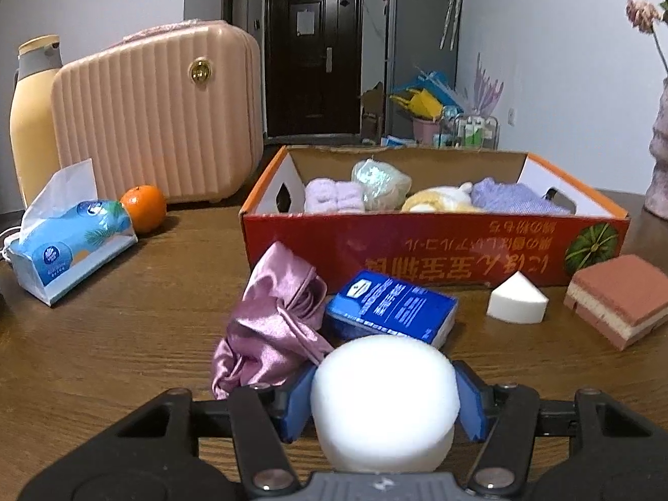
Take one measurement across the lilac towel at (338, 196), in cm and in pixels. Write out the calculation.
Real span ~ 5.4 cm
Edges: (305, 196), (363, 196)
Apparent span = 363 - 305 = 58 px
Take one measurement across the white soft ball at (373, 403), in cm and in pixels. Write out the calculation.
Real span ~ 5.1 cm
Edges: (311, 403), (459, 403)
Apparent span = 459 - 311 = 148 px
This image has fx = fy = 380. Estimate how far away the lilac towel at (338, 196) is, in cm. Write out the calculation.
Depth = focal length * real span / apparent span = 380 * 5.4 / 58 = 35.4 cm
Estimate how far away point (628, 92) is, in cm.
84.6
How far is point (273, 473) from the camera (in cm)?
6.2
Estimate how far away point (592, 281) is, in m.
0.27
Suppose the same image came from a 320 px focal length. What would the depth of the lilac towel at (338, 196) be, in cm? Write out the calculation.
Depth = focal length * real span / apparent span = 320 * 5.4 / 58 = 29.8 cm
